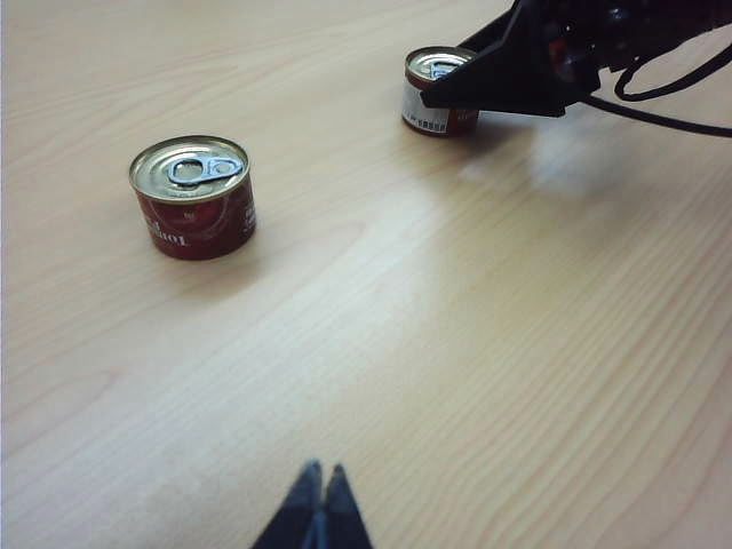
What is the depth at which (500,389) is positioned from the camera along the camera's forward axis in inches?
8.45

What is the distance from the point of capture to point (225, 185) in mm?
240

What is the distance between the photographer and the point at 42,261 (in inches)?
10.06

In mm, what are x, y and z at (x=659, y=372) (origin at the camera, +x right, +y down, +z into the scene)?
(122, 41, 224)

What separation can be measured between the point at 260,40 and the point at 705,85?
1.224 feet

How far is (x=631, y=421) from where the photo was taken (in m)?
0.21

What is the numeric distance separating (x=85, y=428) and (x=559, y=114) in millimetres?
271

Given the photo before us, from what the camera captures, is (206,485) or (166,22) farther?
(166,22)

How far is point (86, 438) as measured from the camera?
19.3cm

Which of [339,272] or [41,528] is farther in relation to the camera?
[339,272]

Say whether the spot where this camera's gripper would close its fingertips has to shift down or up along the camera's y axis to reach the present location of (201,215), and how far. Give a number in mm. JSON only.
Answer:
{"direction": "up", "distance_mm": 65}

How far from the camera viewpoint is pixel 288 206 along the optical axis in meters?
0.29

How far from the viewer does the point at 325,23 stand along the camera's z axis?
0.48 m

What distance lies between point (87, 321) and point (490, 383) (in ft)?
0.58

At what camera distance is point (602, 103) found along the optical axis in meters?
0.36

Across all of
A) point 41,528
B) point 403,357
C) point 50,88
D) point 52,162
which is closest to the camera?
point 41,528

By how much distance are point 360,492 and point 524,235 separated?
0.17m

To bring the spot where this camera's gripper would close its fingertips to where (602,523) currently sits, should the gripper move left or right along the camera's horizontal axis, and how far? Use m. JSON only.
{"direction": "right", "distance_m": 0.087}

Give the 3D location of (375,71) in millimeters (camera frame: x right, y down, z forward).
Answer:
(0, -164, 418)

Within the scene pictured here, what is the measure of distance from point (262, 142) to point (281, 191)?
55 millimetres

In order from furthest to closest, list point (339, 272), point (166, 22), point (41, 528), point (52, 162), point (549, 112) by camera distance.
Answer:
point (166, 22) → point (52, 162) → point (549, 112) → point (339, 272) → point (41, 528)

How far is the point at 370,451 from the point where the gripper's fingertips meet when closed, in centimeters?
10.2

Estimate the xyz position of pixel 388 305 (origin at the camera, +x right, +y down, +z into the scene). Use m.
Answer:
(0.006, 0.014, 0.244)

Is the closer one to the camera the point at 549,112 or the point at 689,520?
the point at 689,520

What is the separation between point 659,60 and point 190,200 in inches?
16.96

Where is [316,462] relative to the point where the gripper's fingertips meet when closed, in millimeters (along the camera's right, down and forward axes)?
(-12, 30, 95)

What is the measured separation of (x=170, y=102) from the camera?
369 millimetres
